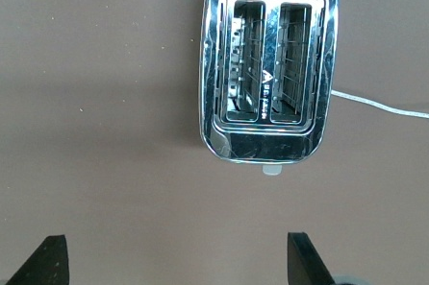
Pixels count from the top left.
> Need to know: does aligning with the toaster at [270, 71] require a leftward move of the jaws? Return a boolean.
false
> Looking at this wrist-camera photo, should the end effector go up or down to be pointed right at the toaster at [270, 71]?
up
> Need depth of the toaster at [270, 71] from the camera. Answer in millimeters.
427 mm
